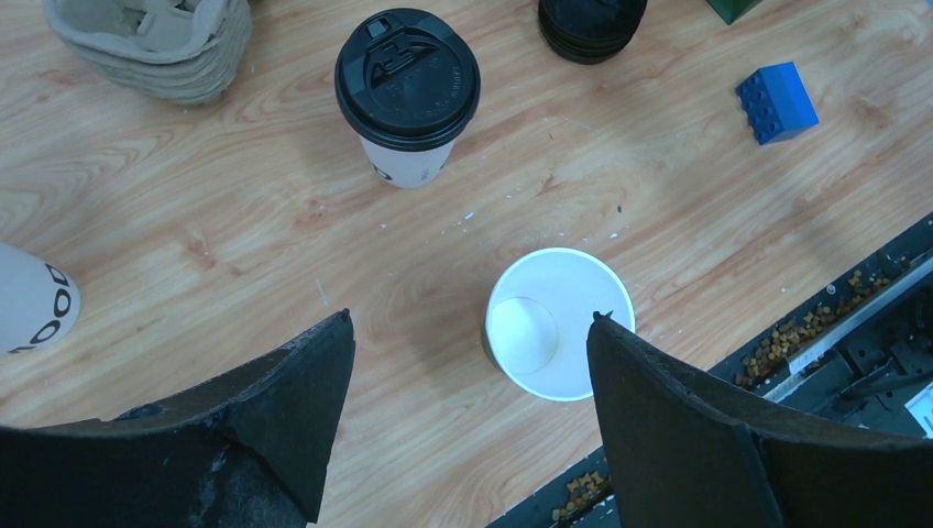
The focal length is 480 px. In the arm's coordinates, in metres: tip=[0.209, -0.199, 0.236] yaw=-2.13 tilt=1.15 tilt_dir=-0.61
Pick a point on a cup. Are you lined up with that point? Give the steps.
Cup: at (40, 297)
Spot straight below the gripper: (434, 365)
Offset right in the picture ≈ -0.251 m
Offset up in the picture ≈ 0.034 m
Picture right, in the arm's axes = (cos(yaw), sin(yaw)) = (cos(-2.13), sin(-2.13)) = (-0.531, -0.848)
Picture up, in the arm's axes = (-sin(yaw), cos(yaw)) = (0.848, -0.531)
Move = offset right × picture right + offset up × picture up = -0.251 × (-0.531, -0.848) + 0.034 × (0.848, -0.531) = (0.162, 0.195) m
Target = tip + move = (0.209, -0.199) + (0.162, 0.195) = (0.371, -0.004) m
Length of the move = √(0.162² + 0.195²) = 0.254 m
Lined up (within 0.02 m)? 0.254 ≥ 0.02, so no
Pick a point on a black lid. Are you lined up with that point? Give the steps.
Black lid: at (406, 76)
Spot straight below the gripper: (434, 365)
Offset right in the picture ≈ -0.028 m
Offset up in the picture ≈ 0.164 m
Picture right, in the arm's axes = (cos(yaw), sin(yaw)) = (cos(-2.13), sin(-2.13)) = (-0.531, -0.848)
Picture up, in the arm's axes = (-sin(yaw), cos(yaw)) = (0.848, -0.531)
Move = offset right × picture right + offset up × picture up = -0.028 × (-0.531, -0.848) + 0.164 × (0.848, -0.531) = (0.154, -0.063) m
Target = tip + move = (0.209, -0.199) + (0.154, -0.063) = (0.363, -0.262) m
Length of the move = √(0.154² + (-0.063)²) = 0.166 m
Lined up (within 0.02 m)? 0.166 ≥ 0.02, so no
